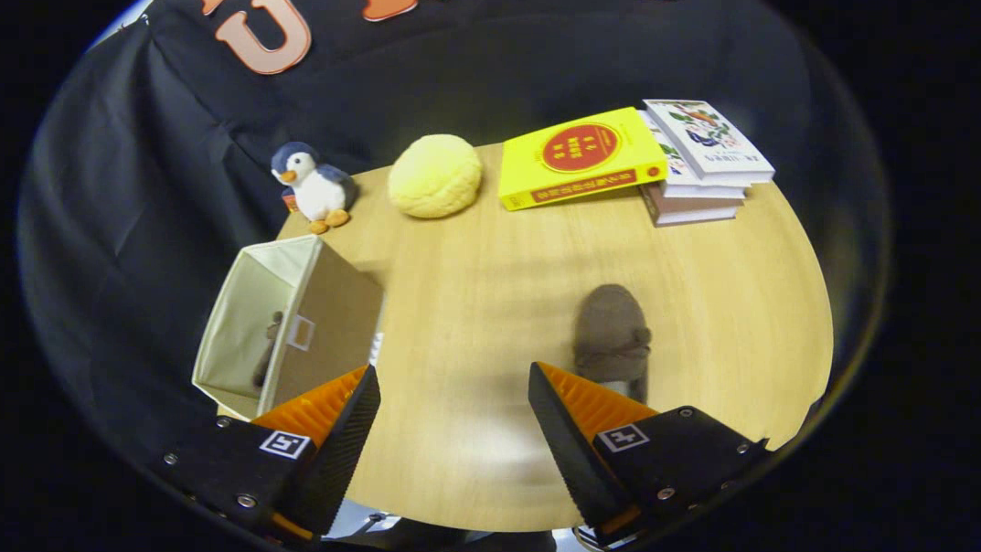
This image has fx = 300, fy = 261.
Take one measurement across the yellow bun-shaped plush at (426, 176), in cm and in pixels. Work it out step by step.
Real span ≈ 15.5 cm
Edges: (389, 176), (481, 176)
Span in pixels = 481 - 389 = 92 px
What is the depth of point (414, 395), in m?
0.352
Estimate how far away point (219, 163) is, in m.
0.754
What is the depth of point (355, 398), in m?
0.106
